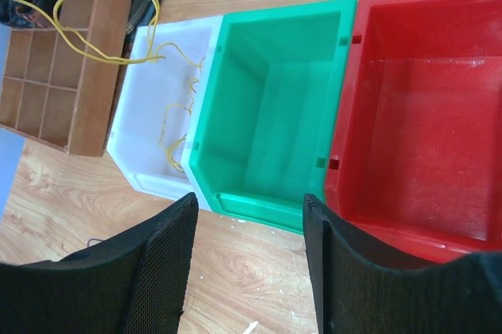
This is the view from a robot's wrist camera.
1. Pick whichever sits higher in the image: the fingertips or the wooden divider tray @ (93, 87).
The wooden divider tray @ (93, 87)
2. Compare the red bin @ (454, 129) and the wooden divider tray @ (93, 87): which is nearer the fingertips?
The red bin
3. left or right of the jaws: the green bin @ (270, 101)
Right
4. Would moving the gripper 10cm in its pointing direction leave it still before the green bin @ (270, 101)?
Yes
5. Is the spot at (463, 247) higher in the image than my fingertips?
No
